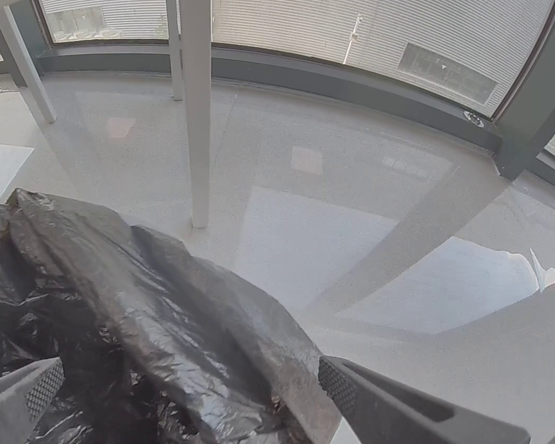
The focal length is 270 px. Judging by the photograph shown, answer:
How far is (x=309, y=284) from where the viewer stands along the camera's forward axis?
0.413 m

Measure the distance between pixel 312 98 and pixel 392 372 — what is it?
24.20 inches

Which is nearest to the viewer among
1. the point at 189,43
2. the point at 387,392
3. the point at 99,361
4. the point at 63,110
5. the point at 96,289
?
the point at 387,392

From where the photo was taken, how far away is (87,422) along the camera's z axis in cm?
12.5

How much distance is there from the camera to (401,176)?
0.589 m

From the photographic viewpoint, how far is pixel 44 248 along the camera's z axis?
0.360 ft

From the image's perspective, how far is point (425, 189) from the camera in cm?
58.4

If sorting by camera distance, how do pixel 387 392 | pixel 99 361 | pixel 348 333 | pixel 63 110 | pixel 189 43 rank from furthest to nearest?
pixel 63 110 > pixel 348 333 > pixel 189 43 > pixel 99 361 > pixel 387 392

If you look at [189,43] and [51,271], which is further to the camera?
[189,43]

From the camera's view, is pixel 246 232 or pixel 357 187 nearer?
pixel 246 232

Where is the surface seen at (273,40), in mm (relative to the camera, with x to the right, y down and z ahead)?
(16, -472, 651)

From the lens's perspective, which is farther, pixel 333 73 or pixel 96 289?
pixel 333 73

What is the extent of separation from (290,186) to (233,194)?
0.107 m

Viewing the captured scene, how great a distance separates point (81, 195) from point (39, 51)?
2.055ft

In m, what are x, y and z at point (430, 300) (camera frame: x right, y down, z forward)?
(0.265, 0.127, 0.444)

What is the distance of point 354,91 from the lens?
0.671 m

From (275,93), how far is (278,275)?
1.576ft

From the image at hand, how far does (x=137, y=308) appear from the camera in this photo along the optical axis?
97 mm

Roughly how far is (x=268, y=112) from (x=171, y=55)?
256 millimetres

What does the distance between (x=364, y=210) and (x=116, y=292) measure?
47.7 cm

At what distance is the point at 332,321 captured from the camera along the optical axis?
1.280 feet

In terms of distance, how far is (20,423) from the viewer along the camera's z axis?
0.040 meters

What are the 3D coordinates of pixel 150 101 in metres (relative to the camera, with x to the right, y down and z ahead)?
(-0.292, -0.299, 0.574)
